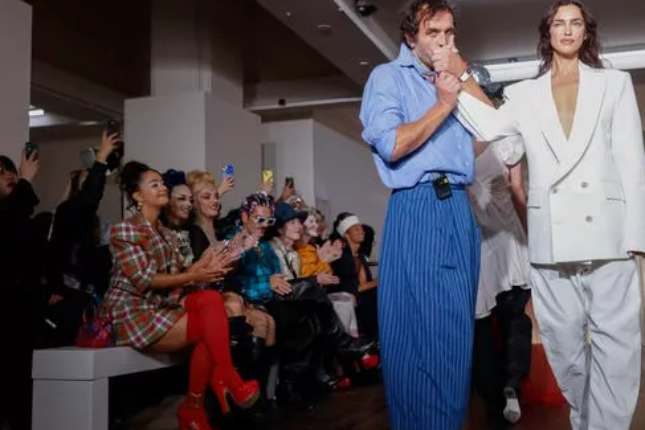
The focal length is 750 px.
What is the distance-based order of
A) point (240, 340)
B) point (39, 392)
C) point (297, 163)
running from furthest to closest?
point (297, 163), point (240, 340), point (39, 392)

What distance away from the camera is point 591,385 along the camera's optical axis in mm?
2193

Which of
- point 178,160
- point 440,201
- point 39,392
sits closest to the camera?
point 440,201

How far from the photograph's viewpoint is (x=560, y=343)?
7.48ft

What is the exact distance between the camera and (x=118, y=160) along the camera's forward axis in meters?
3.72

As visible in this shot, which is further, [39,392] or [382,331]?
[39,392]

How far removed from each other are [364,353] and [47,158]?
5.60m

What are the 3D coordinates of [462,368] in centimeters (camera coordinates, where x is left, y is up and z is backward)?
(-39, -43, -211)

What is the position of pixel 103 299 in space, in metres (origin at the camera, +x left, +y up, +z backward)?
(0.87, -0.34, -3.01)

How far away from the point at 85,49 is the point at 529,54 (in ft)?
14.5

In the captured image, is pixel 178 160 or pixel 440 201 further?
pixel 178 160

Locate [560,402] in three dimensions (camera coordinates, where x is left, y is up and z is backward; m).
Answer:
(-1.23, -0.97, -3.86)

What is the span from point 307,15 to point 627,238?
390cm

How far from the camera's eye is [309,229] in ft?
16.3

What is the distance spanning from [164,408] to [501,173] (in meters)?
1.84

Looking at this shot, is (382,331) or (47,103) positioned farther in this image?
(47,103)

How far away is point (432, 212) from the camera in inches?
84.3

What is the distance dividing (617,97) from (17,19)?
290 centimetres

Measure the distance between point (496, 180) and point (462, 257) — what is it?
1342 millimetres

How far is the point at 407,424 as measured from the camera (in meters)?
2.14

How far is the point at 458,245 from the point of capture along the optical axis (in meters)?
2.15

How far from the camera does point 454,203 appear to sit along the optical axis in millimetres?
2166

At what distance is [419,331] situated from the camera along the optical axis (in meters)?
2.12
